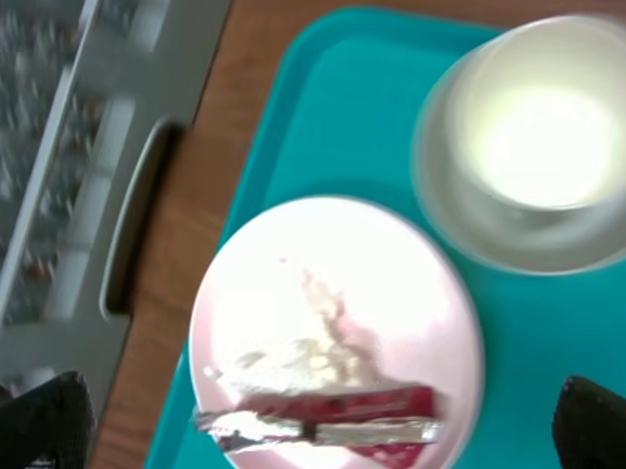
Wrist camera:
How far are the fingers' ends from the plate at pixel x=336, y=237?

0.207 m

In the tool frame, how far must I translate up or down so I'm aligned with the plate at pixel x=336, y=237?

down: 0.062 m

